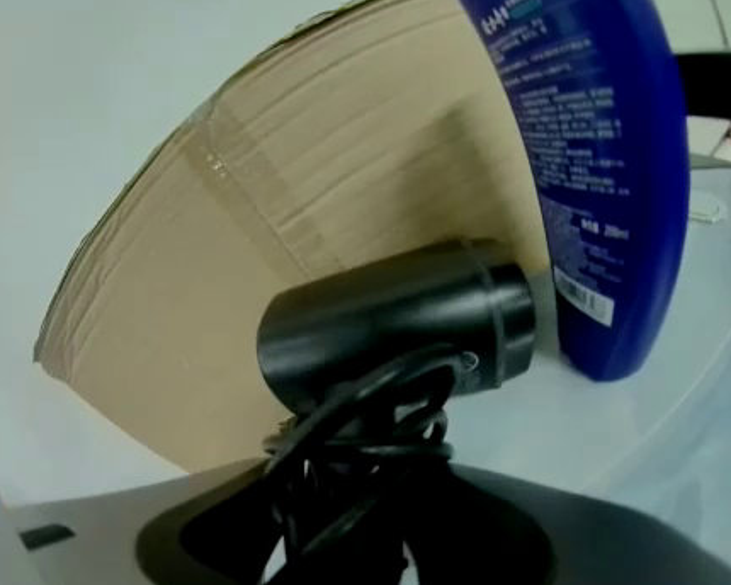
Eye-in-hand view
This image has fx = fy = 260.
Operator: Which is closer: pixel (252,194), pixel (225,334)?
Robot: Pixel (252,194).
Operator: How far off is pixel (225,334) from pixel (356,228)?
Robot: 0.115 m.
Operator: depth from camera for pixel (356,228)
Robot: 0.149 m.
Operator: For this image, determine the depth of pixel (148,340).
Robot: 0.159 m.
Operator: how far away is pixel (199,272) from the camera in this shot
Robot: 0.147 m.
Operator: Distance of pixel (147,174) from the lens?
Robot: 0.122 m.
